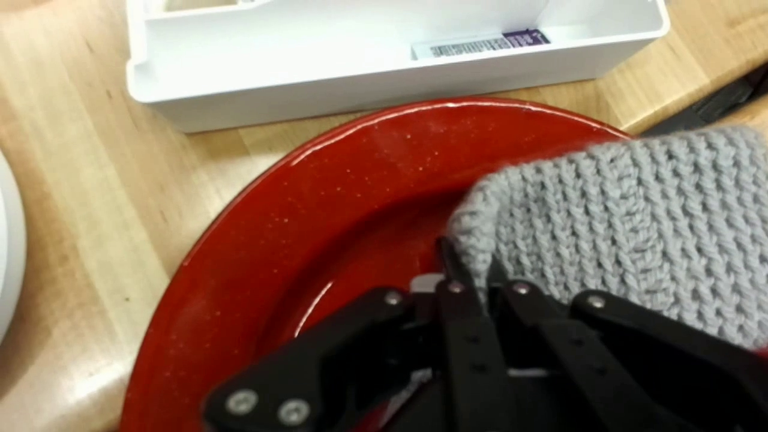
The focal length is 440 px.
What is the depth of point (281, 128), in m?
0.193
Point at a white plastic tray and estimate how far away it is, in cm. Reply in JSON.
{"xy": [260, 60], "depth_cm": 16.5}
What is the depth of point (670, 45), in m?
0.216
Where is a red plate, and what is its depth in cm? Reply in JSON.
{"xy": [326, 231], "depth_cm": 16.4}
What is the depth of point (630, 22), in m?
0.185
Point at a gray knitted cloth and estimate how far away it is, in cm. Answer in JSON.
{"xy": [630, 218], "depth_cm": 15.8}
